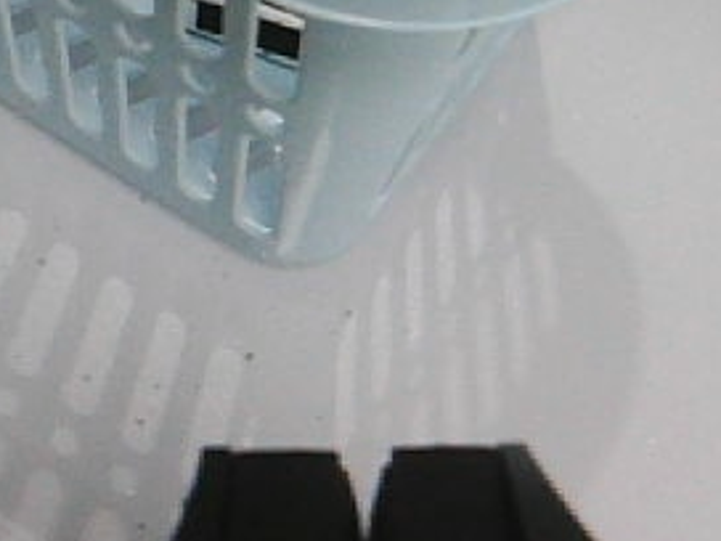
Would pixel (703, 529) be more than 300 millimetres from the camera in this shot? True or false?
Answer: True.
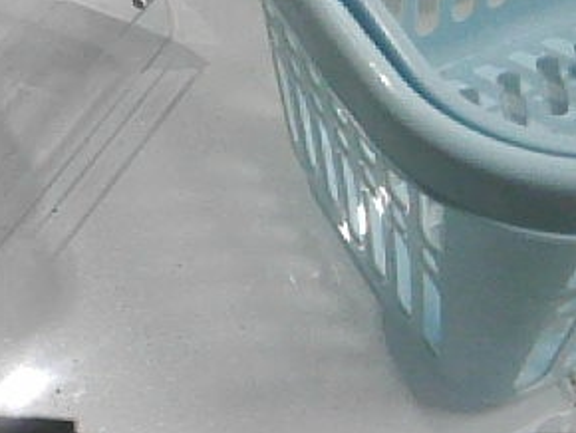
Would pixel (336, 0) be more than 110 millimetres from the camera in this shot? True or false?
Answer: True.
